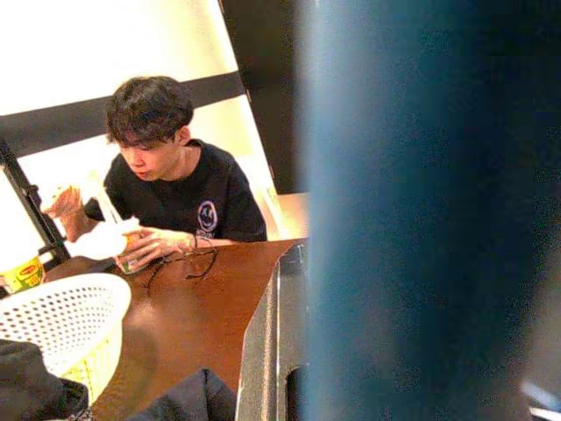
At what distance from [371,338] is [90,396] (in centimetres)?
45.9

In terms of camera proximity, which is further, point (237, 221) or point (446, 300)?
point (237, 221)

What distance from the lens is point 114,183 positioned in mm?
987

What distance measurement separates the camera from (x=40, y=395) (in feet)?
0.979

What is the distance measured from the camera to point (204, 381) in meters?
0.306

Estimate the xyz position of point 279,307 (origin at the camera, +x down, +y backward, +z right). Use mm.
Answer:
(21, -73, 0)

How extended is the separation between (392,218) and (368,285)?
1.3 cm

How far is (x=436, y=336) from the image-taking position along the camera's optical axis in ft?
0.207

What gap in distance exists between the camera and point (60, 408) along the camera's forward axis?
307 mm

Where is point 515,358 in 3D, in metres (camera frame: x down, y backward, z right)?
(0.031, -0.071, 0.047)

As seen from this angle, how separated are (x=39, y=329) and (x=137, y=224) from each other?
0.286m

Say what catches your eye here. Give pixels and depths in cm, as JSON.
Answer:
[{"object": "blurred blue bar", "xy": [413, 210], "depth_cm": 5.9}]

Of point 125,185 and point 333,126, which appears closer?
point 333,126

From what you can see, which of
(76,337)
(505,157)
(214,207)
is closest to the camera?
(505,157)

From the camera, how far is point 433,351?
0.209 ft

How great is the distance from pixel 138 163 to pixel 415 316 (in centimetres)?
83.2

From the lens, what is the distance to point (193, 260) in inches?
29.44

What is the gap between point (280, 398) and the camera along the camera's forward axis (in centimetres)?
5.7
